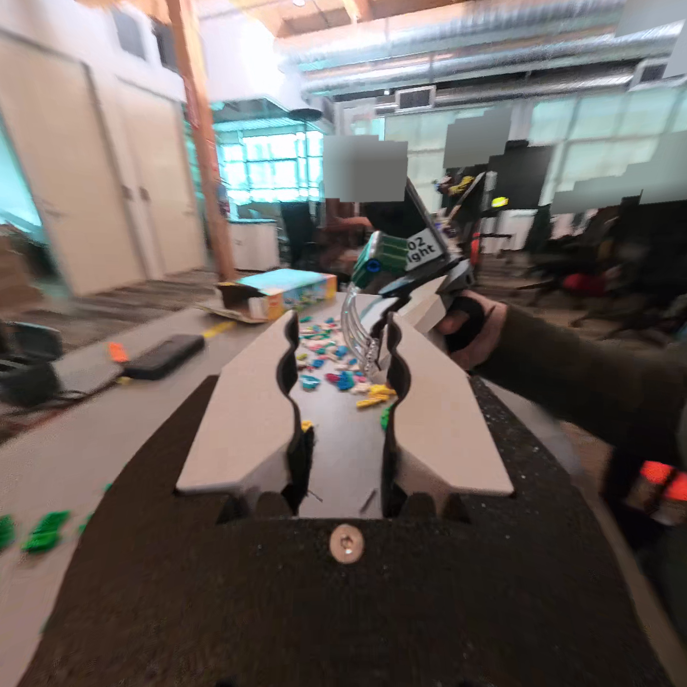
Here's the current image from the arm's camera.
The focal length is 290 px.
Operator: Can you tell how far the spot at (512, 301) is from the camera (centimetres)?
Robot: 314.2 centimetres
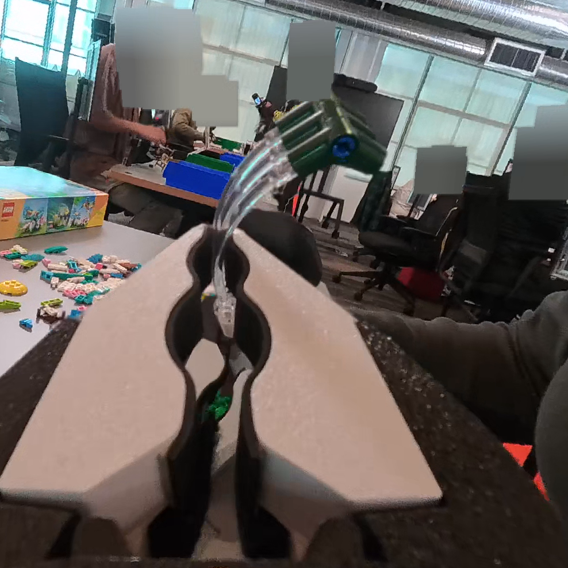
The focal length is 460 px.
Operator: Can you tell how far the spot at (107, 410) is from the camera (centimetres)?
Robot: 7.2 centimetres
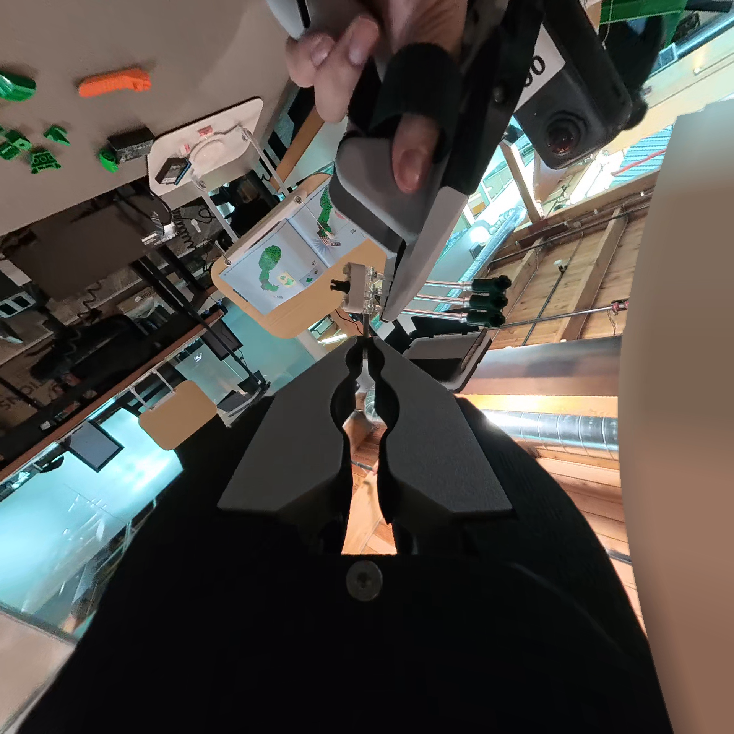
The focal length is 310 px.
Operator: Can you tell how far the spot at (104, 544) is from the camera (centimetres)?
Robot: 309.2 centimetres
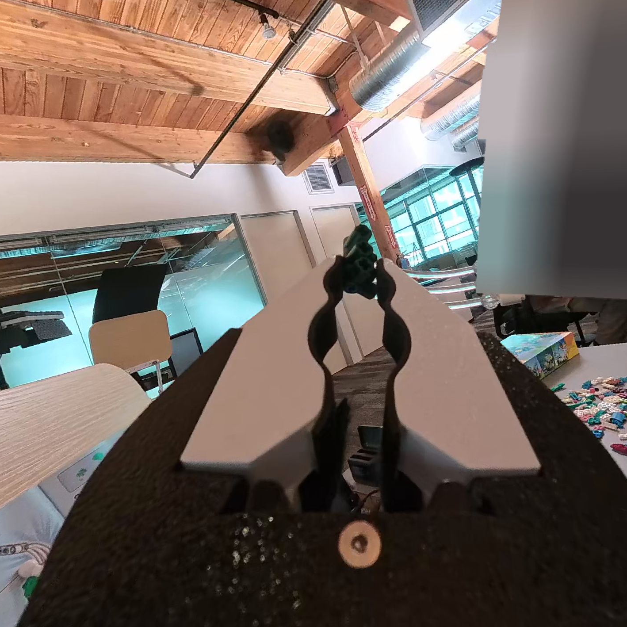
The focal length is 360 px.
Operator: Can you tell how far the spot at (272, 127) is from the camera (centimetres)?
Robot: 452.1 centimetres
